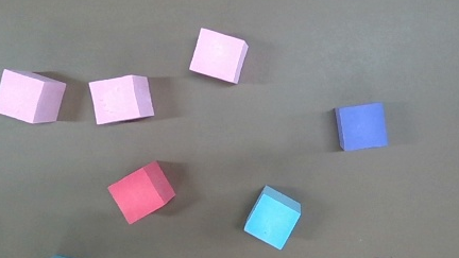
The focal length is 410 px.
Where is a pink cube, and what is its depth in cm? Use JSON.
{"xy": [121, 99], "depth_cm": 56.7}
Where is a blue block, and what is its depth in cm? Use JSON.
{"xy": [274, 216], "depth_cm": 57.0}
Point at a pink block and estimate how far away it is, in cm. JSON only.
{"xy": [29, 97], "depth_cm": 56.9}
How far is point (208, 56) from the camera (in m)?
0.562
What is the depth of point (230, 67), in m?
0.561
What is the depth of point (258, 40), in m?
0.618
